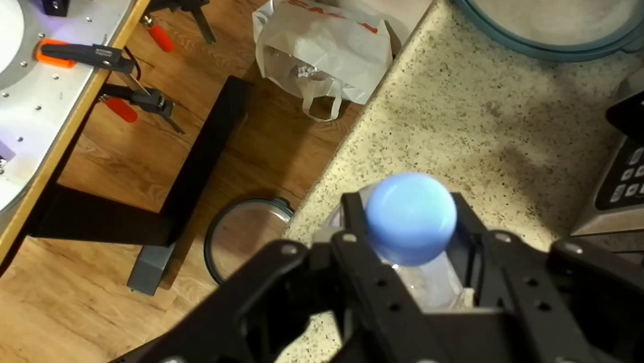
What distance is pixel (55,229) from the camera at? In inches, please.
~23.6 in

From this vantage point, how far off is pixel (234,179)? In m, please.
~1.247 m

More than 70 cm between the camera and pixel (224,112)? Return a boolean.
true

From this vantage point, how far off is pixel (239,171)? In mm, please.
~1251 mm

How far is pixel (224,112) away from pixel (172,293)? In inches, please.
~21.5 in

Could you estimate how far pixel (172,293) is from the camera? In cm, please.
~118.9 cm

